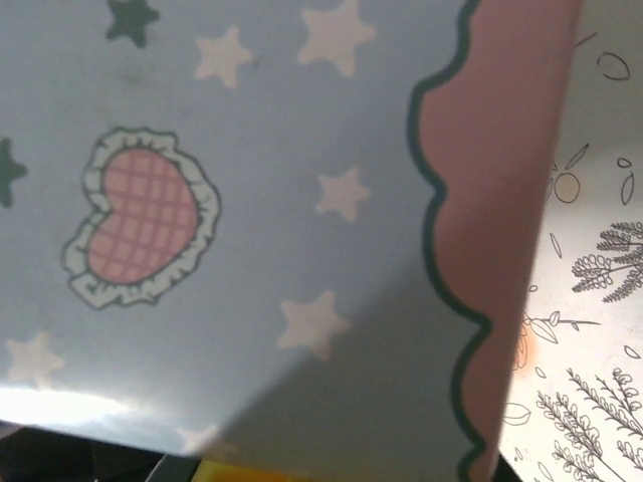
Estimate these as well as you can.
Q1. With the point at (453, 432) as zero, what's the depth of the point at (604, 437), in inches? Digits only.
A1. 2.4

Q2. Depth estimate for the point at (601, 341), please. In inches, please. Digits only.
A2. 4.4

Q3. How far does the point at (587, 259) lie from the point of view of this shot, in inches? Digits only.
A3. 4.5

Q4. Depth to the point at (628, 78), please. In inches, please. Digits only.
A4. 3.9

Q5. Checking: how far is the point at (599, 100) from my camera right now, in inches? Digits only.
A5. 4.2

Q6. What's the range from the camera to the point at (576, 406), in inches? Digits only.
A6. 4.9

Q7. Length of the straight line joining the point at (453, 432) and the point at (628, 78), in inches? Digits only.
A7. 3.9

